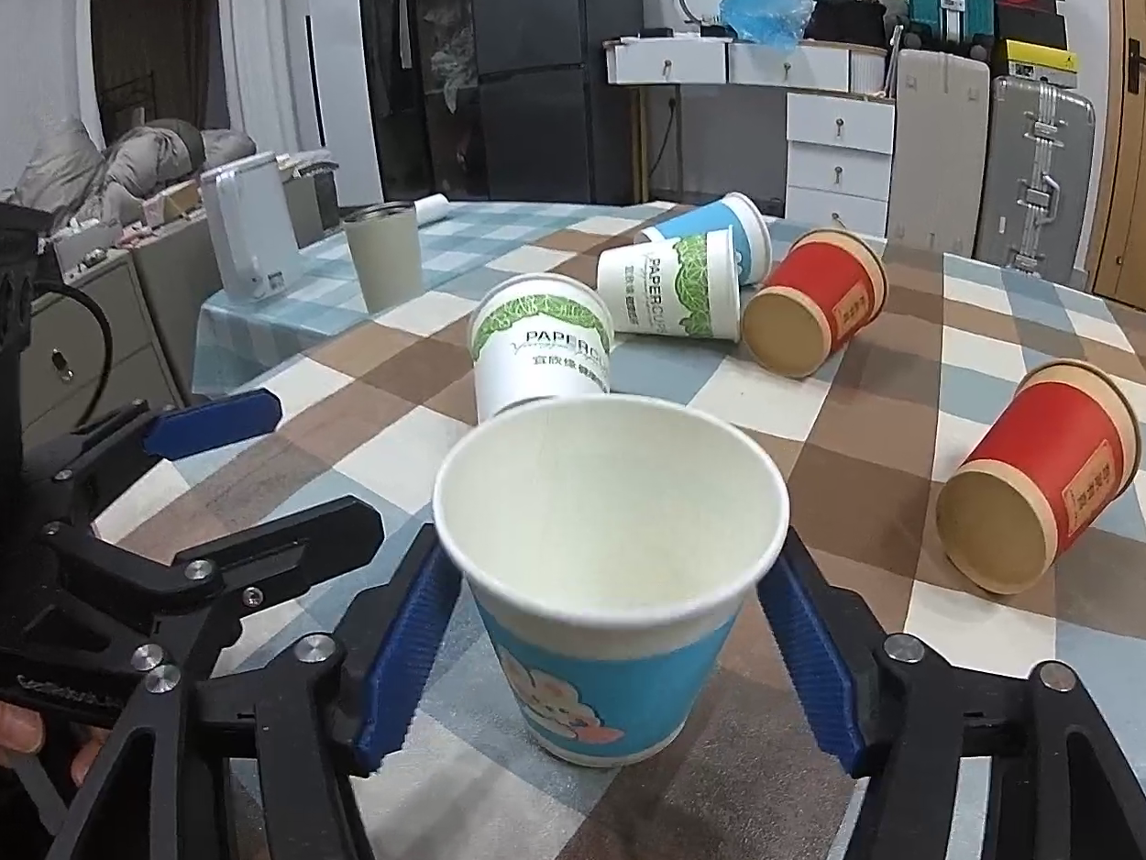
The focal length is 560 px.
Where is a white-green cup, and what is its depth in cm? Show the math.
Location: (661, 288)
Edge pixels: (661, 239), (675, 335)
Span in pixels = √((675 - 661)² + (335 - 239)²) = 97 px
Physical span ≈ 6.3 cm
Distance = focal length · physical span / span in pixels = 560 · 6.3 / 97 = 36.4 cm
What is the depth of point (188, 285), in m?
0.900
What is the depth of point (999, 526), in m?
0.168
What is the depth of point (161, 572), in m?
0.104
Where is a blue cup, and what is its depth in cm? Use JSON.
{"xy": [610, 532], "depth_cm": 13.5}
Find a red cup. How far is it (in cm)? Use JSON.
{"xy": [829, 288], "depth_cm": 31.0}
